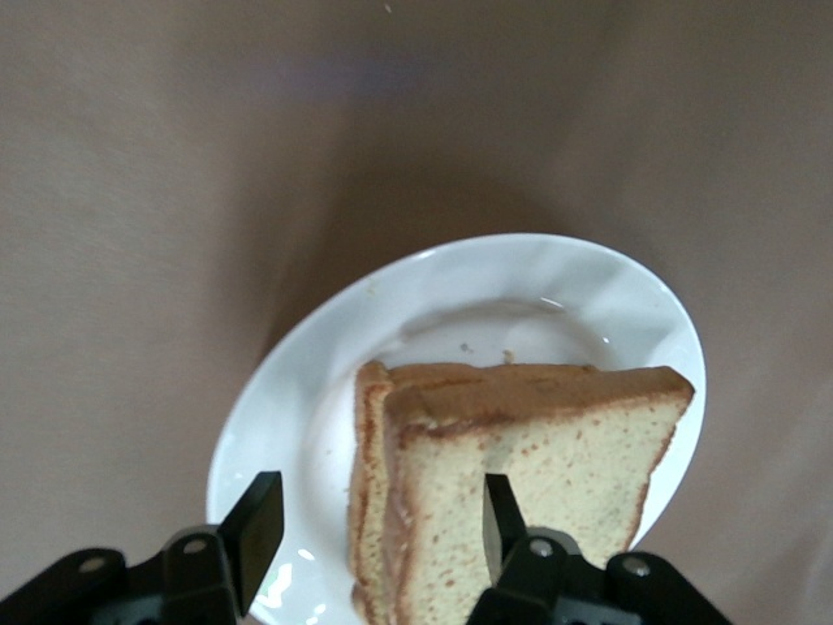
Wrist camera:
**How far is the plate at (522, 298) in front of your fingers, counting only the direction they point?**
Approx. 1.6 in.

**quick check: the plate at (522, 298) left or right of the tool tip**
Right.

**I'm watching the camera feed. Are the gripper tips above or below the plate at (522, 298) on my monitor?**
Below.

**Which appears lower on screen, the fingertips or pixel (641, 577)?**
Pixel (641, 577).

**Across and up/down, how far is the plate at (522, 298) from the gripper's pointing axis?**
Right 2.0 in; up 2.4 in.

